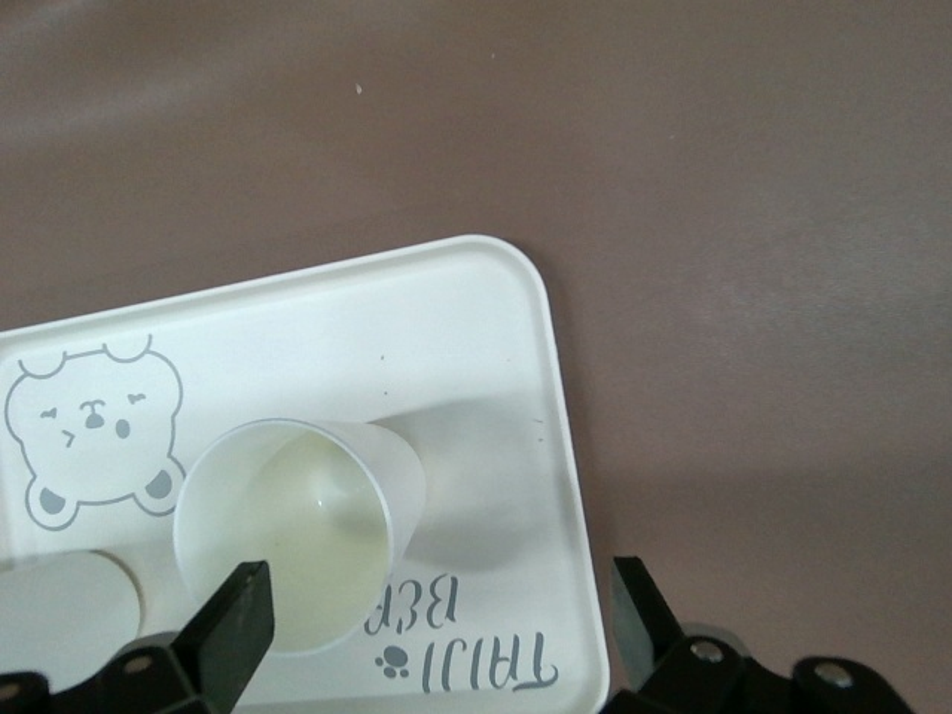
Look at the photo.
- Bucketing x into two bins where bin 0 is the left half, which does the cup @ (319, 499) fall in, column 0 or column 1? Answer in JSON.
- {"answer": "column 0"}
- Which side of the image is free of the cup @ (319, 499), right or left? Answer in JSON.
- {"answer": "right"}
